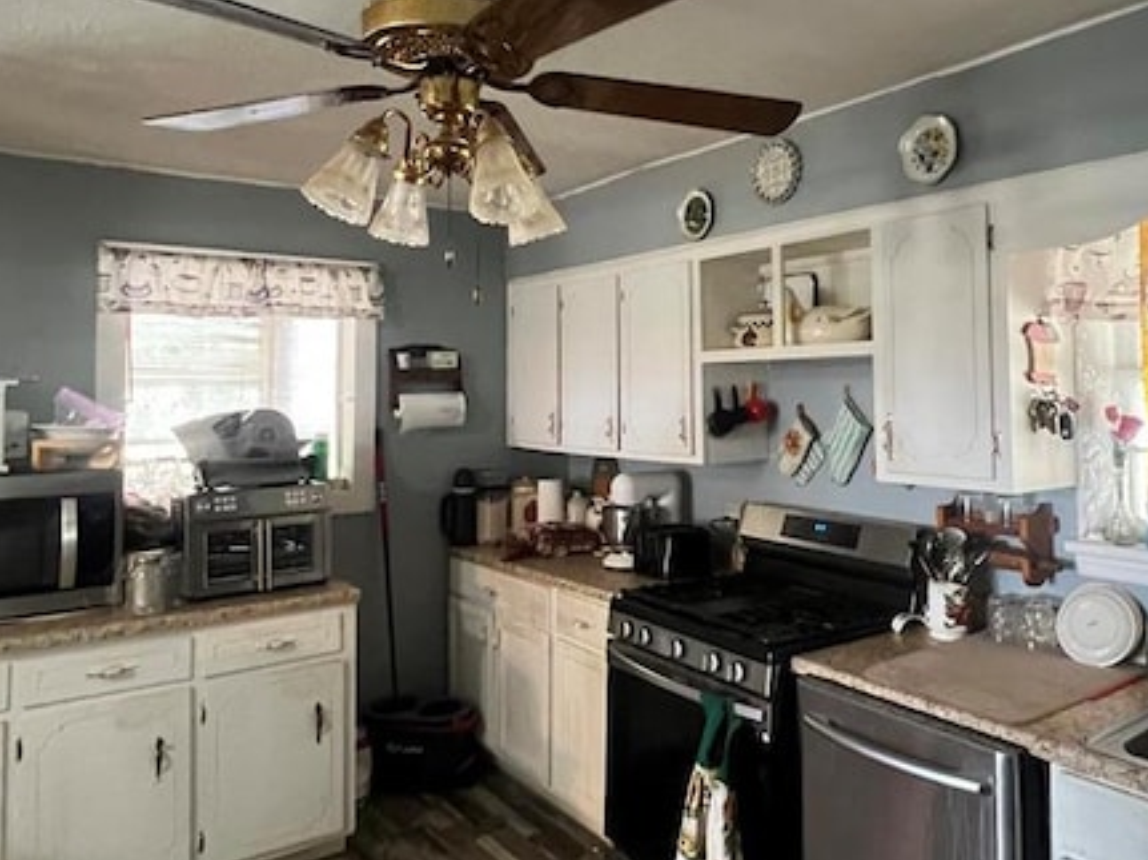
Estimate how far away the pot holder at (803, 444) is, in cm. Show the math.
Edge pixels: (804, 406), (786, 477)
Physical size: about 24.9 cm
Size in pixels = sqrt((804 - 786)^2 + (477 - 406)^2) = 73 px
Focal length: about 920 px
Depth = focal length * physical size / size in pixels = 920 * 24.9 / 73 = 313.8 cm
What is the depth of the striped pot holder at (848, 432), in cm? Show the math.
Edge pixels: (862, 406), (830, 480)
Physical size: about 25.7 cm
Size in pixels = sqrt((862 - 830)^2 + (480 - 406)^2) = 81 px
Depth = focal length * physical size / size in pixels = 920 * 25.7 / 81 = 291.9 cm
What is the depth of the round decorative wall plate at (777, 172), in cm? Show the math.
Edge pixels: (777, 138), (777, 206)
Physical size: about 22.1 cm
Size in pixels = 206 - 138 = 68 px
Depth = focal length * physical size / size in pixels = 920 * 22.1 / 68 = 299.0 cm
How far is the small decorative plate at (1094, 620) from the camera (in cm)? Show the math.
Edge pixels: (1054, 625), (1146, 625)
Physical size: about 22.4 cm
Size in pixels = 1146 - 1054 = 92 px
Depth = focal length * physical size / size in pixels = 920 * 22.4 / 92 = 224.0 cm
